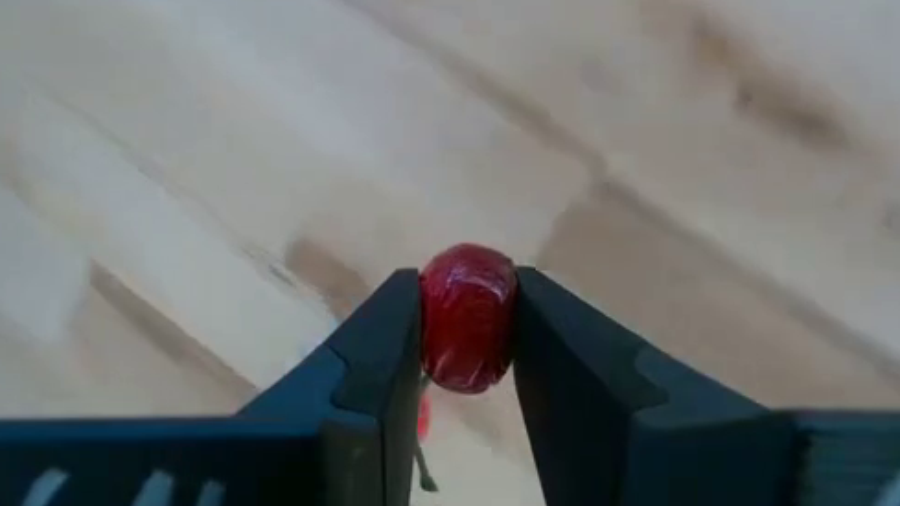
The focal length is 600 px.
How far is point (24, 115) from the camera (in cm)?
19.8
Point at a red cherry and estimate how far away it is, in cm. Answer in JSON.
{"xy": [466, 278], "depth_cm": 9.4}
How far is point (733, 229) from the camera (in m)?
0.159
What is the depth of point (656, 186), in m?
0.161
